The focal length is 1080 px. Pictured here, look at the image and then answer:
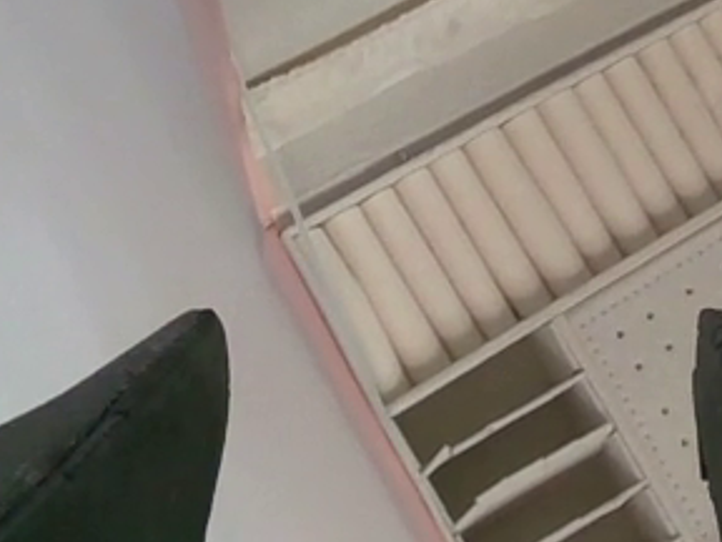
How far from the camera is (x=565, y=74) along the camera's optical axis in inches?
13.56

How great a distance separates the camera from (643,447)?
0.338m

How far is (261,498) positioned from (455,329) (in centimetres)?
10.6

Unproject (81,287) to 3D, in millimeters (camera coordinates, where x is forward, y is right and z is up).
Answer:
(403, -100, -5)

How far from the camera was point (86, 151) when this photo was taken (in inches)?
16.08

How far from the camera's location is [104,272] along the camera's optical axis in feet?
1.326

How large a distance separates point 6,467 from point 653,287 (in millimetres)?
281

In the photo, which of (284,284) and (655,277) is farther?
(284,284)

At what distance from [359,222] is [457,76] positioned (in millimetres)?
56

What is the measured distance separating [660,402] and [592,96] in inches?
4.12

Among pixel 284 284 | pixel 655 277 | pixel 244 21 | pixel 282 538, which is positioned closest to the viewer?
pixel 244 21

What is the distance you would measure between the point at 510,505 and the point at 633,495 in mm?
39

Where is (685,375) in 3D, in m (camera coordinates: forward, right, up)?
(0.344, 0.106, -0.034)

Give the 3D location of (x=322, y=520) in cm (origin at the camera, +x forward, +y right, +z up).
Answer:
(40.2, -1.3, -9.0)

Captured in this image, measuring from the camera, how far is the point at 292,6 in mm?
251

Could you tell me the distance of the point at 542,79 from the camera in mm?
344

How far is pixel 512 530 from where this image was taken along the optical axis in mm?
341

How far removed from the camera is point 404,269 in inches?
13.64

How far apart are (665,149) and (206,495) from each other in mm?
261

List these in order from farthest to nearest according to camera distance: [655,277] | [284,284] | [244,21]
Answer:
[284,284] → [655,277] → [244,21]

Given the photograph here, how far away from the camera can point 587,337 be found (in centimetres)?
34.2

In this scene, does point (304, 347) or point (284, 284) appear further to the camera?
point (304, 347)

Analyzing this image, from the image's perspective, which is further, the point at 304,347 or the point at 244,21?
the point at 304,347
